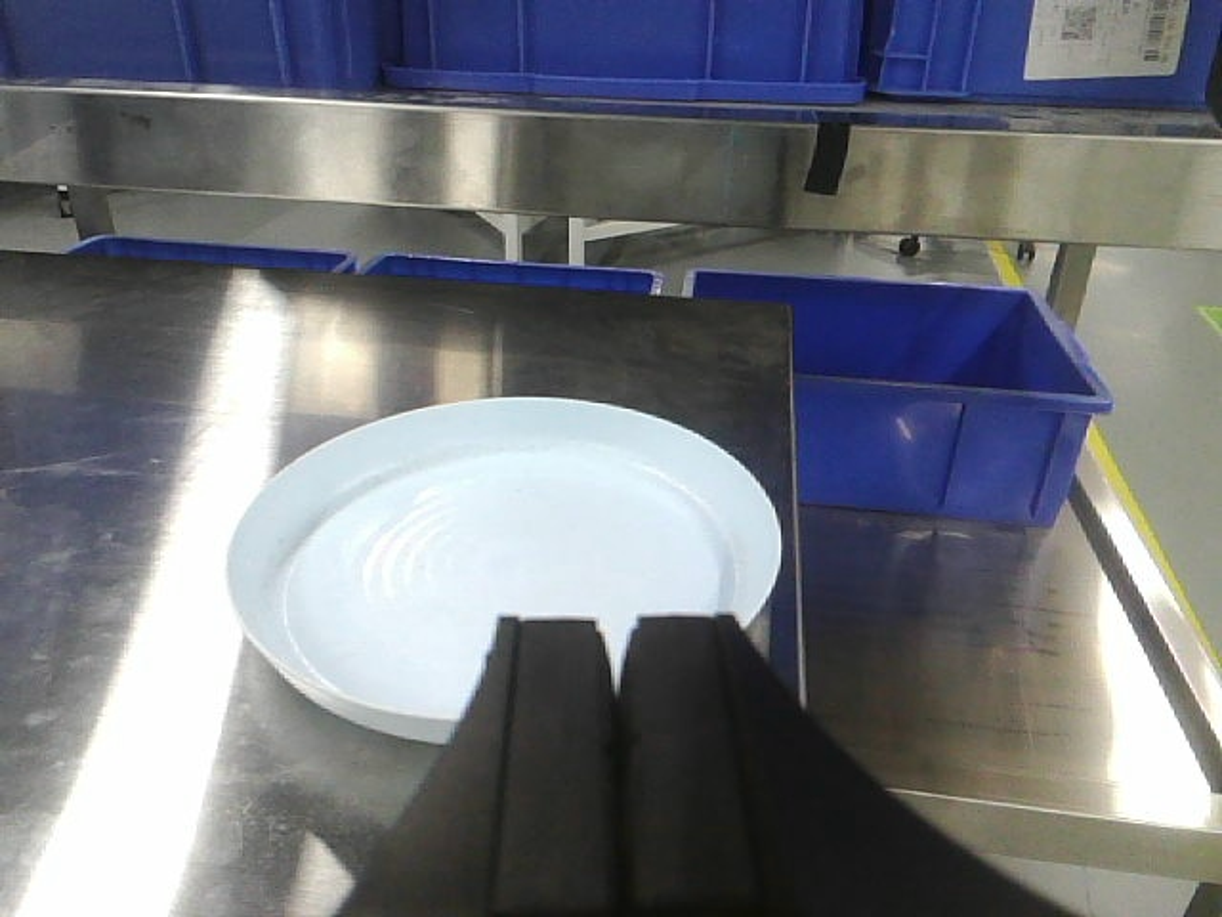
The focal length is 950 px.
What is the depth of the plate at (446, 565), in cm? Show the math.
True span ≈ 18.1 cm
Edge pixels: (253, 642), (727, 456)
Span in pixels = sqrt((727 - 253)^2 + (642 - 456)^2) = 509 px
Depth = focal length * true span / span in pixels = 950 * 18.1 / 509 = 33.8 cm
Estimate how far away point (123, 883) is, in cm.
22.9
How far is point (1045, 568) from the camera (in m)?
1.017
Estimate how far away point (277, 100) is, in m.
0.564
